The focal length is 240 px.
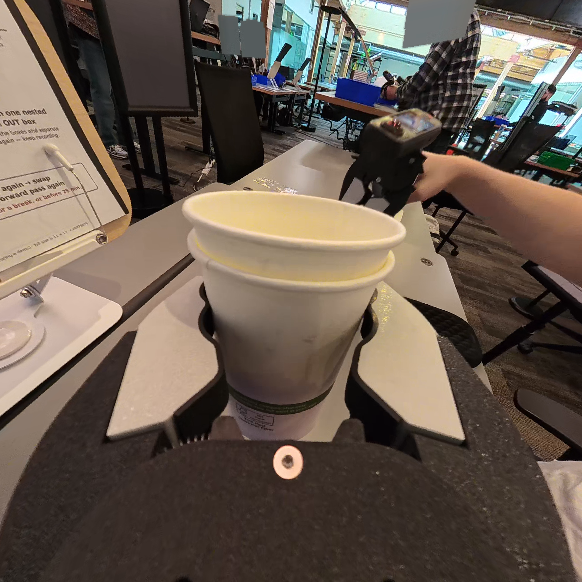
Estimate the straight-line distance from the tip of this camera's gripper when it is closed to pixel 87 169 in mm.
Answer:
287

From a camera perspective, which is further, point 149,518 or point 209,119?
point 209,119

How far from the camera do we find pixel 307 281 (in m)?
0.075

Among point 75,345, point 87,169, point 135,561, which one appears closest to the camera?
point 135,561

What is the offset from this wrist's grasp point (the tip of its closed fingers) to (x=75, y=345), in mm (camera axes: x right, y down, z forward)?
(-277, 78, 171)

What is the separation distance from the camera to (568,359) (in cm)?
159.2

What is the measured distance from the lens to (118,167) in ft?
7.657

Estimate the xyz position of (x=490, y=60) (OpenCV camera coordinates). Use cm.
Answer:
(393.5, -455.9, 482.9)

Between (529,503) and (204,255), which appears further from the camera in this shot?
(204,255)

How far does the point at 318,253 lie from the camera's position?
0.069m

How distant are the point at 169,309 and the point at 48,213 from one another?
0.819ft

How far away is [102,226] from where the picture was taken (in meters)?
0.281

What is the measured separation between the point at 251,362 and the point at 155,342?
1.48 inches

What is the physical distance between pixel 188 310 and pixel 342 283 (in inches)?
2.41

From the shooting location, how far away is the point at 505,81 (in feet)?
15.775

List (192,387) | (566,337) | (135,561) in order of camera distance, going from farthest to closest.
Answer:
1. (566,337)
2. (192,387)
3. (135,561)

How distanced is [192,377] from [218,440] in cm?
2.3

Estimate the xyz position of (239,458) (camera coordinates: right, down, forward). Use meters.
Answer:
(-0.010, 0.034, 0.050)

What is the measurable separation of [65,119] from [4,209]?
4.48 inches

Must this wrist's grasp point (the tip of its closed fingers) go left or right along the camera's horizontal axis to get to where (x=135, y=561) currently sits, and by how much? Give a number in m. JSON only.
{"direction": "left", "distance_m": 0.023}

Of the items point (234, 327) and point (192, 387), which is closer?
point (192, 387)

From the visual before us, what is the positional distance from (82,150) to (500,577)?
398mm

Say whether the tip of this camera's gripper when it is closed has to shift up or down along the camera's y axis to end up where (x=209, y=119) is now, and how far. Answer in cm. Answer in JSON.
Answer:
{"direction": "up", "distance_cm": 70.0}

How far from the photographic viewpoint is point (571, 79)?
4504mm

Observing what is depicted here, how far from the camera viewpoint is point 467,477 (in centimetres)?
5.1

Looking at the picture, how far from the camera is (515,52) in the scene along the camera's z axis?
467.6cm

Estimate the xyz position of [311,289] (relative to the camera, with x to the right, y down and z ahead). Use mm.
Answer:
(6, 0, 75)
